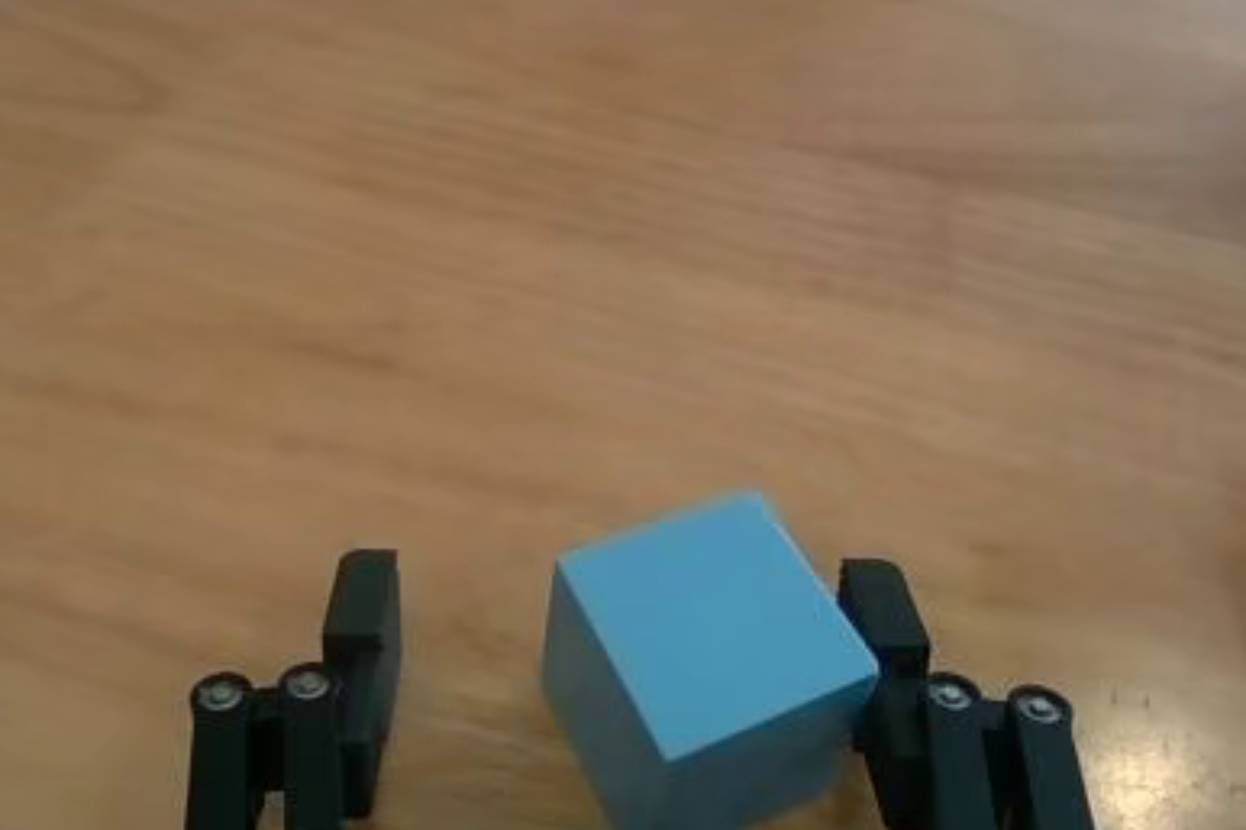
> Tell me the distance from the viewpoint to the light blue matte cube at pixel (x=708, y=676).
I'd estimate 14.8 cm.
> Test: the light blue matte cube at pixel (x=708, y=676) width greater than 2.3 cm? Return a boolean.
true
